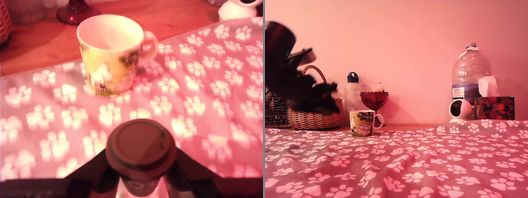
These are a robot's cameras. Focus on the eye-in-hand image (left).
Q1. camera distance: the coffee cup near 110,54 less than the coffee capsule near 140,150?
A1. No.

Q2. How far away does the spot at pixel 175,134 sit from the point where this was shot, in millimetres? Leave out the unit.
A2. 231

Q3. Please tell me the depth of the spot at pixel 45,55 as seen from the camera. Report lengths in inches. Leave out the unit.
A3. 12.3

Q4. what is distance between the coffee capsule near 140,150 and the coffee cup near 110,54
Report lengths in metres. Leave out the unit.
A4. 0.143

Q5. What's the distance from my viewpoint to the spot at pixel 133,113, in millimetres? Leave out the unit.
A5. 247

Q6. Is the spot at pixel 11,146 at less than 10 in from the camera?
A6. Yes.

